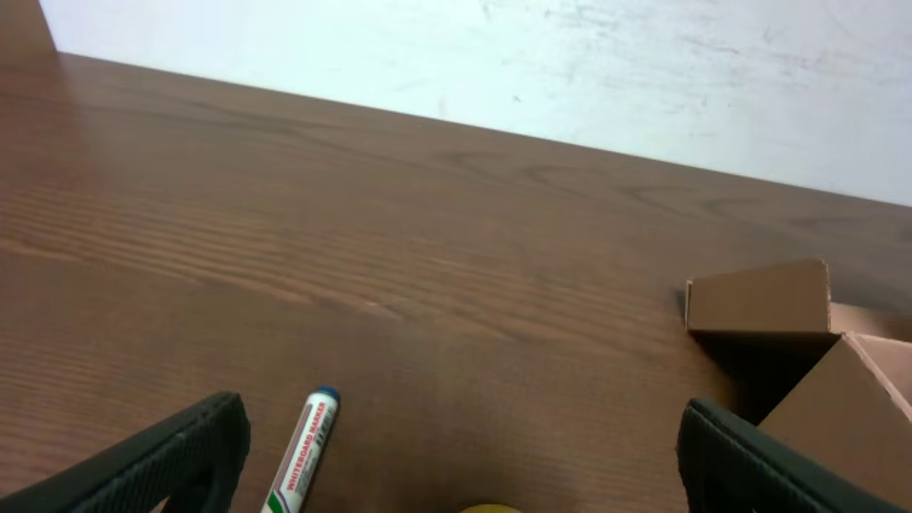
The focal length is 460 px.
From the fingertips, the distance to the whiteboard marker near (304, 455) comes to 15 cm.
